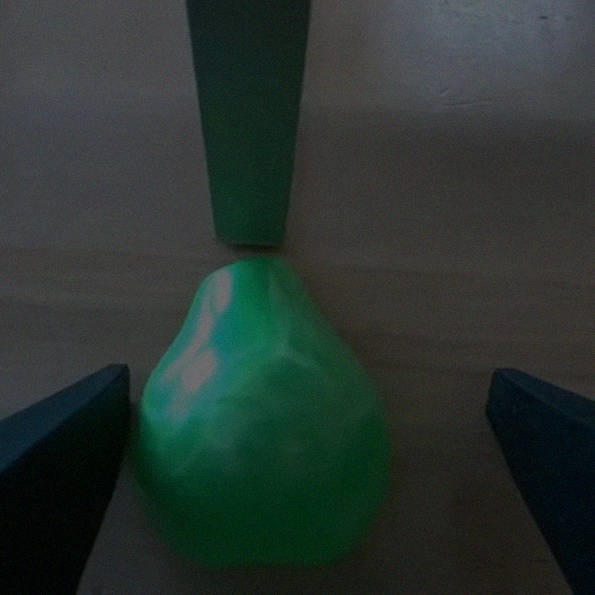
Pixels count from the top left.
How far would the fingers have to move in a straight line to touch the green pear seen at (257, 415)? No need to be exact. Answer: roughly 0.03 m
